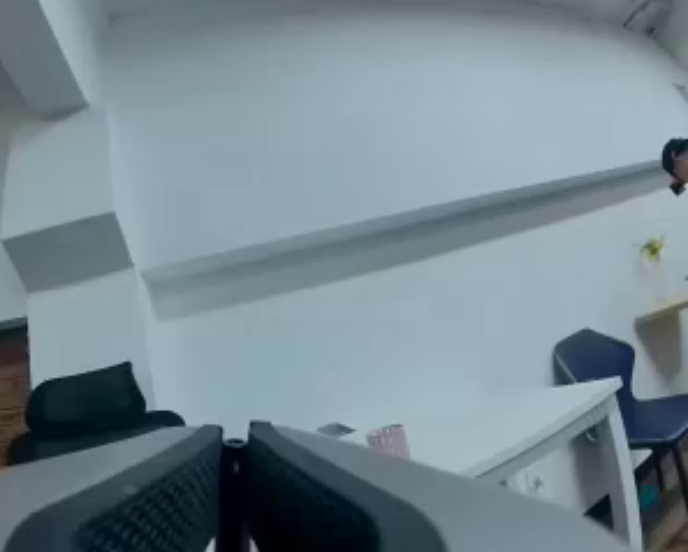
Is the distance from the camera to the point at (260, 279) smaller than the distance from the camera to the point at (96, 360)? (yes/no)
No.
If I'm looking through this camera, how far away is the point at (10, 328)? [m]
0.92m.
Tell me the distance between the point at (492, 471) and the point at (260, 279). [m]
0.99m.
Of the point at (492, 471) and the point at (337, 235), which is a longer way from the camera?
The point at (337, 235).
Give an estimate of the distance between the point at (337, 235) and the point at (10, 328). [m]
1.34m.
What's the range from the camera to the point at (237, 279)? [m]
1.32m.
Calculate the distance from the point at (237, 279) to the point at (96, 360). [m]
0.60m.
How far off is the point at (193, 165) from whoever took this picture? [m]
1.26m.
